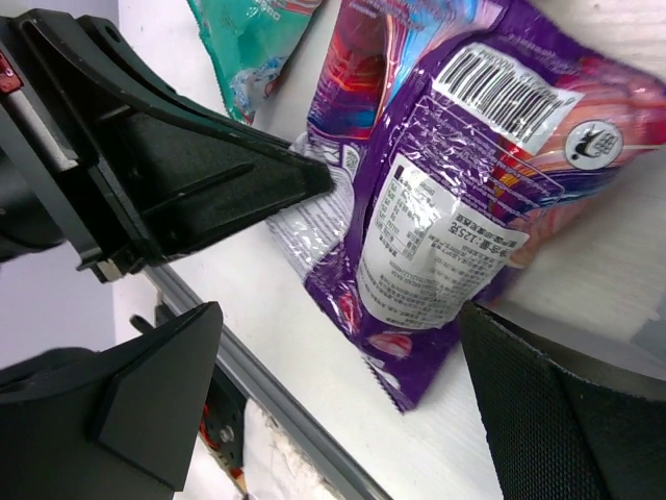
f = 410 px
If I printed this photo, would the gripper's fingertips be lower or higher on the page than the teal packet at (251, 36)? Lower.
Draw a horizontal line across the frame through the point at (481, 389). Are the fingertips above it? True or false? True.
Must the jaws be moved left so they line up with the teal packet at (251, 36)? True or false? True.
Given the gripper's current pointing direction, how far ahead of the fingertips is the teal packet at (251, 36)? 0.148 meters.
